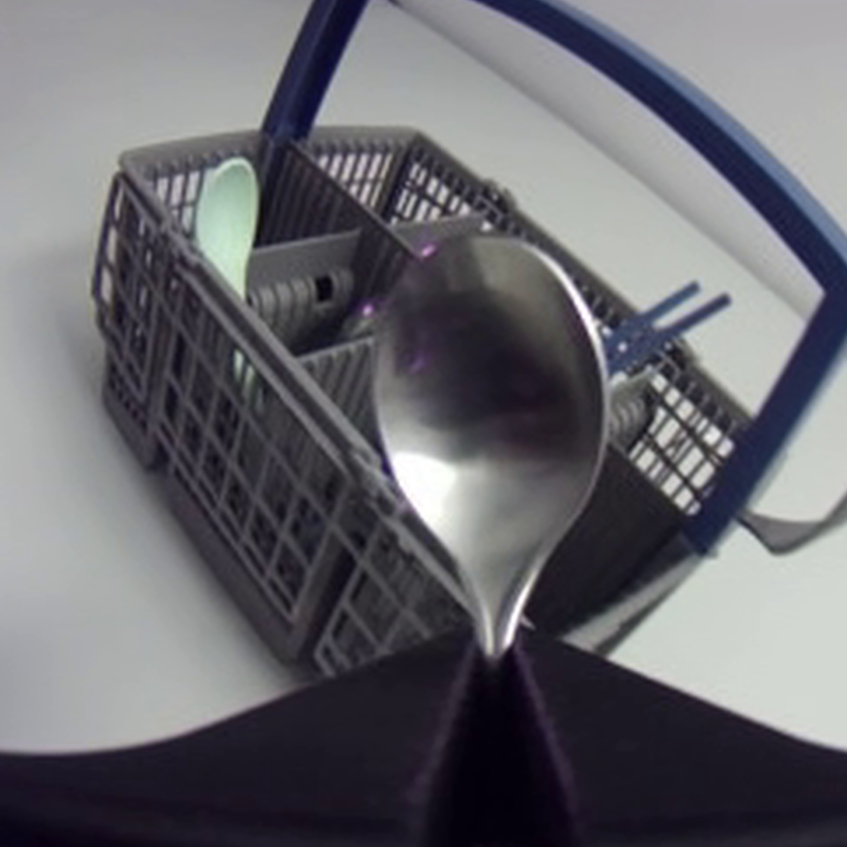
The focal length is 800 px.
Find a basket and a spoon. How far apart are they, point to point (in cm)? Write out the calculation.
Basket: pixel (236, 390), depth ≈ 22.5 cm
Spoon: pixel (484, 344), depth ≈ 10.5 cm
Difference in the image plane ≈ 7.6 cm
Depth difference = 22.5 - 10.5 = 12.0 cm
Total distance = sqrt(difference in the image plane^2 + depth difference^2) = sqrt(7.6^2 + 12.0^2) = 14.2 cm
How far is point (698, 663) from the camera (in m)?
0.351
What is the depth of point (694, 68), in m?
0.702
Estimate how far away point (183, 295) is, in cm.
22.9
